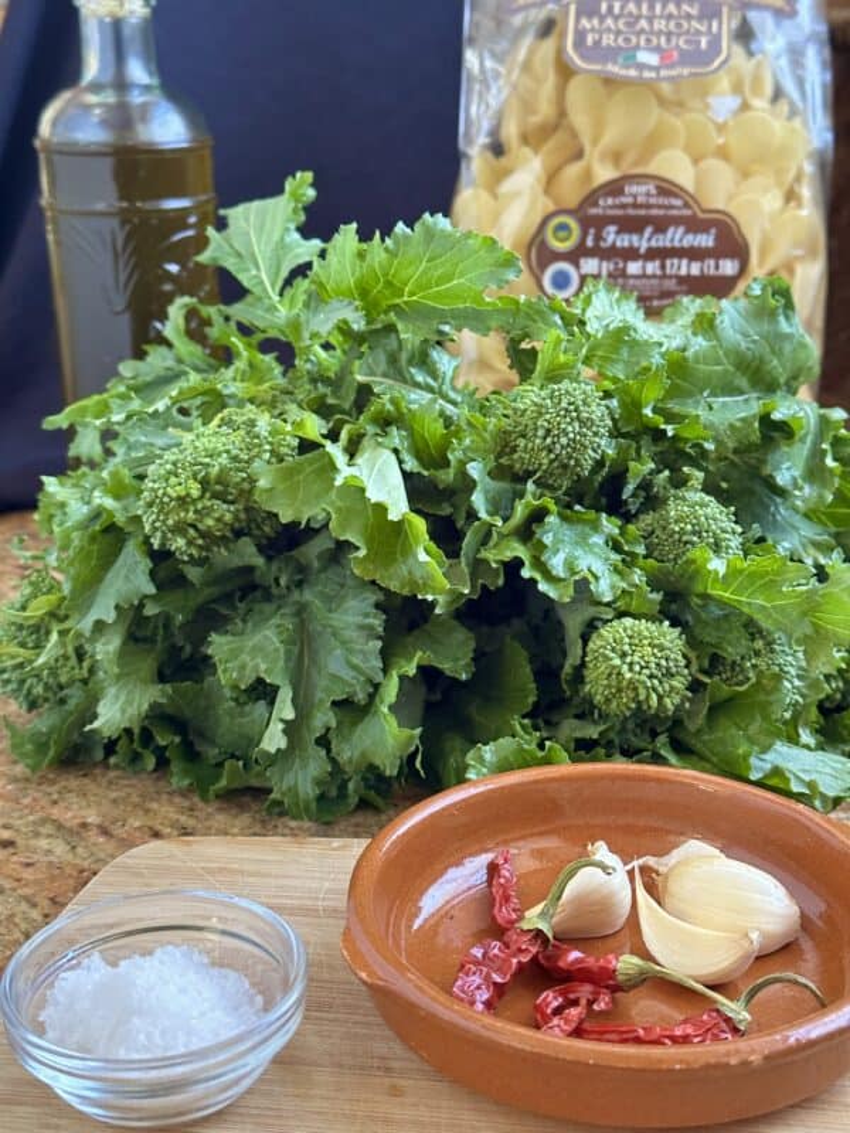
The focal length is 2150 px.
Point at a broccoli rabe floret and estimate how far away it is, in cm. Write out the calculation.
Location: (213, 485)
Opposite edges: (157, 548), (272, 418)
Apparent span = √((272 − 157)² + (548 − 418)²) = 174 px
Actual span ≈ 5.0 cm
Distance = focal length × actual span / apparent span = 2150 × 5.0 / 174 = 61.8 cm
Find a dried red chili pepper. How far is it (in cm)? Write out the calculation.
Location: (690, 1026)
Opposite edges: (543, 1028), (820, 994)
Apparent span = √((820 − 543)² + (1028 − 994)²) = 279 px
Actual span ≈ 6.5 cm
Distance = focal length × actual span / apparent span = 2150 × 6.5 / 279 = 50.1 cm
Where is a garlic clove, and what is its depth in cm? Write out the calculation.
Location: (731, 900)
Opposite edges: (662, 877), (799, 922)
Apparent span = √((799 − 662)² + (922 − 877)²) = 144 px
Actual span ≈ 3.6 cm
Distance = focal length × actual span / apparent span = 2150 × 3.6 / 144 = 53.8 cm
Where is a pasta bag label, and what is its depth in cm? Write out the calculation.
Location: (639, 244)
Opposite edges: (531, 241), (747, 247)
Apparent span = √((747 − 531)² + (247 − 241)²) = 216 px
Actual span ≈ 8.9 cm
Distance = focal length × actual span / apparent span = 2150 × 8.9 / 216 = 88.6 cm
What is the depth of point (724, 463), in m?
0.667
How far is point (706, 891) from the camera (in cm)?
54.3
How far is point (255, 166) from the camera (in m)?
1.050
